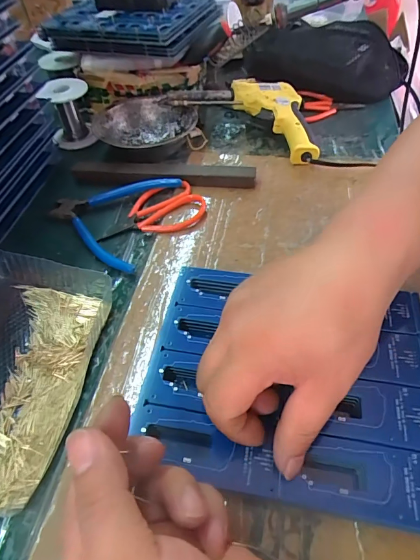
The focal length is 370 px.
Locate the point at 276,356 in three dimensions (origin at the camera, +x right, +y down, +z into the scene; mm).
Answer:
(33, 38, 183)

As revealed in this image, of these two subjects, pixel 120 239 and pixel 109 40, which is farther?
pixel 109 40

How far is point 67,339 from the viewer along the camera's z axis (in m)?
0.297

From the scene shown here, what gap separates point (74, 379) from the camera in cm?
27.5

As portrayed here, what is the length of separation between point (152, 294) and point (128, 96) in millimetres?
313

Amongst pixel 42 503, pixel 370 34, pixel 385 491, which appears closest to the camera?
pixel 385 491

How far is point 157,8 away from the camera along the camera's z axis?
0.475 metres

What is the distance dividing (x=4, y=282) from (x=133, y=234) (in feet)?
0.415

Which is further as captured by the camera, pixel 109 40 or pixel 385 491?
pixel 109 40

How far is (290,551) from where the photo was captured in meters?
0.207

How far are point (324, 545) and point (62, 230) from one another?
0.348 m

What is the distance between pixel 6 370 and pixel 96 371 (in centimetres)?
6.6

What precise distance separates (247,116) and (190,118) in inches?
3.27

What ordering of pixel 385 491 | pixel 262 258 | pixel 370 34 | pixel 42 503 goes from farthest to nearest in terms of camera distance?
pixel 370 34 → pixel 262 258 → pixel 42 503 → pixel 385 491

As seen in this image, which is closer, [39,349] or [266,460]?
[266,460]

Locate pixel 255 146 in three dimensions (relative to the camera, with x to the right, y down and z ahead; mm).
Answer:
(57, -169, 471)

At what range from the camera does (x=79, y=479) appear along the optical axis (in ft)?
0.495

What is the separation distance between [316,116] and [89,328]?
1.359ft

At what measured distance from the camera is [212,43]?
0.469 m

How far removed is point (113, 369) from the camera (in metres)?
0.283

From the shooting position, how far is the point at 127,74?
1.574 ft

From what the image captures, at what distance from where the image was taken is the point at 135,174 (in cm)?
42.3

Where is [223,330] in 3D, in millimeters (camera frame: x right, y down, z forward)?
(7, 28, 207)
